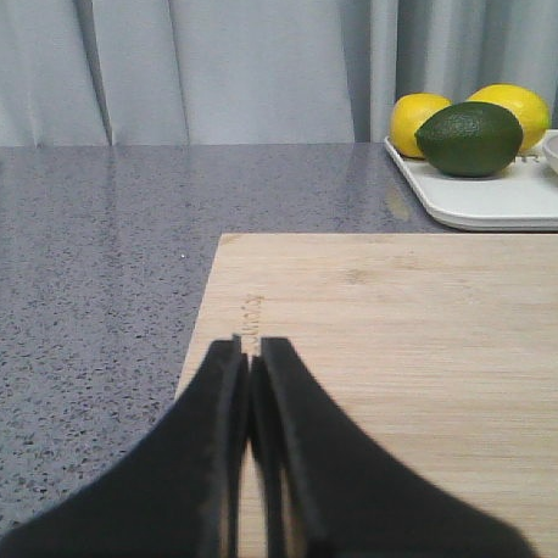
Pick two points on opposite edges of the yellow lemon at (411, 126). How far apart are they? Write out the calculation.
Physical size ≈ 6.3 cm
Opposite edges: (399, 151), (428, 92)
Size in the image = √((428 − 399)² + (151 − 92)²) = 66 px
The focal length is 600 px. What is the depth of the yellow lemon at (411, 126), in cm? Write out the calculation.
Distance = focal length × physical size ÷ size in the image = 600 × 6.3 ÷ 66 = 57.3 cm
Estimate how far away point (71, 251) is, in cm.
40.8
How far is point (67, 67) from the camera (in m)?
0.648
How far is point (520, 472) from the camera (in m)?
0.192
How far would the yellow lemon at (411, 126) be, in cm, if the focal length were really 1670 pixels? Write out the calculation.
Distance = focal length × physical size ÷ size in the image = 1670 × 6.3 ÷ 66 = 159.4 cm
